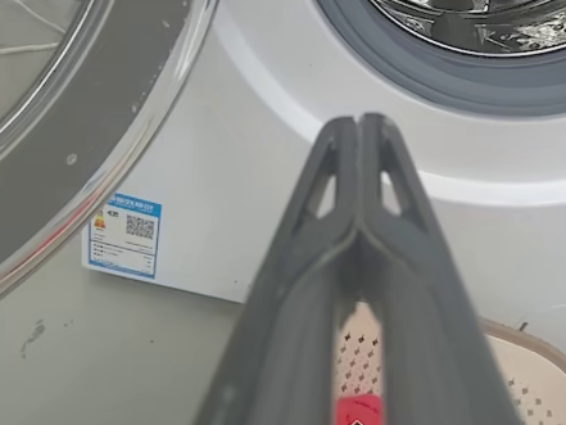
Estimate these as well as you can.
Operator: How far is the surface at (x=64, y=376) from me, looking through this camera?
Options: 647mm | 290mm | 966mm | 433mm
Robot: 647mm
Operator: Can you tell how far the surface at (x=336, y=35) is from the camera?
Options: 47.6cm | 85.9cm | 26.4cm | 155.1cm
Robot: 47.6cm
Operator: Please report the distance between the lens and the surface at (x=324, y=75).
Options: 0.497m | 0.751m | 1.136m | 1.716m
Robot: 0.497m
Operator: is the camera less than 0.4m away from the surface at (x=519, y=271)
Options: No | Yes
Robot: No
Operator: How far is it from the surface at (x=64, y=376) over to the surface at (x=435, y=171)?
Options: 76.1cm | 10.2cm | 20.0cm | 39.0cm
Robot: 39.0cm
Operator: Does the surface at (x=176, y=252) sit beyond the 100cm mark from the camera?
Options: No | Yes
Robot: No
